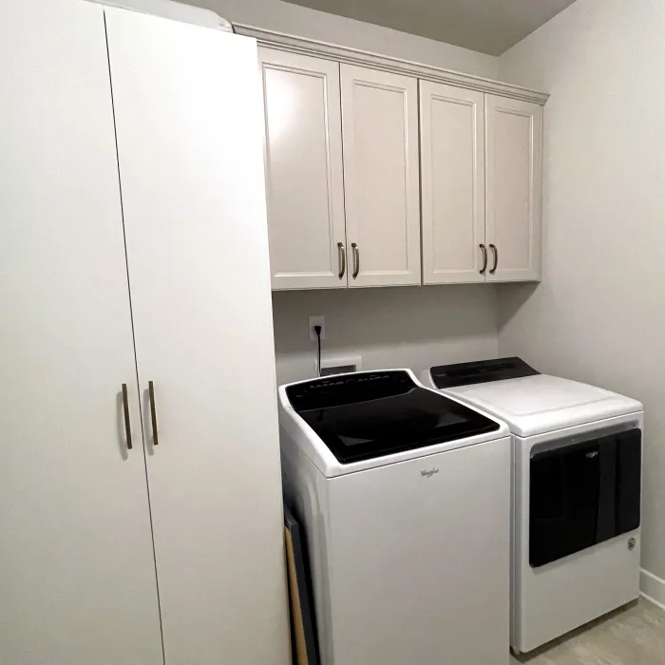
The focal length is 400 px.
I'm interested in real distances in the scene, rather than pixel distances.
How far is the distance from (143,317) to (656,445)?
6.91ft

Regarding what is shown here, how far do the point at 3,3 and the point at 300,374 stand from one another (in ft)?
5.13

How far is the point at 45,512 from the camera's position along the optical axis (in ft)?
3.43

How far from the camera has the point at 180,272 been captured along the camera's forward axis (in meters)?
1.13

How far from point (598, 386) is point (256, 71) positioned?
1.99m

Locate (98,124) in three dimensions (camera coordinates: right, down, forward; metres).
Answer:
(-0.59, -0.53, 1.02)

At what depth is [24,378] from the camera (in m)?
1.01

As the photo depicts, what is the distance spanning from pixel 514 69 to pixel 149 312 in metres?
2.34

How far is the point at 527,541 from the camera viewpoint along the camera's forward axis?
1.48 m

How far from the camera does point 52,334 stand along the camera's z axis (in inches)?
40.3

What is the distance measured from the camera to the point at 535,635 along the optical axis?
153cm

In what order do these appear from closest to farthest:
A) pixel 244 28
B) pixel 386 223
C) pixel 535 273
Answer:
pixel 244 28 < pixel 386 223 < pixel 535 273

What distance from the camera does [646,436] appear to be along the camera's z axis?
1798mm

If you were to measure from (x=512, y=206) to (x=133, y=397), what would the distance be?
1.92 m

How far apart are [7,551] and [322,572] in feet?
2.77

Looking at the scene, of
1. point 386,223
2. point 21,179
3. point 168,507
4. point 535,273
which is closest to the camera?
point 21,179

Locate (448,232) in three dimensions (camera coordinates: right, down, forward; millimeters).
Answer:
(548, -472, 1900)

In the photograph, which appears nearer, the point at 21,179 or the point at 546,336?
the point at 21,179

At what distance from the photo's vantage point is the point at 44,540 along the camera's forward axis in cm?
105

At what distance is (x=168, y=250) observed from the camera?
112 cm

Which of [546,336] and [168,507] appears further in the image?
[546,336]

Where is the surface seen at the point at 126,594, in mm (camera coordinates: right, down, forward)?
(-577, 734, 1133)
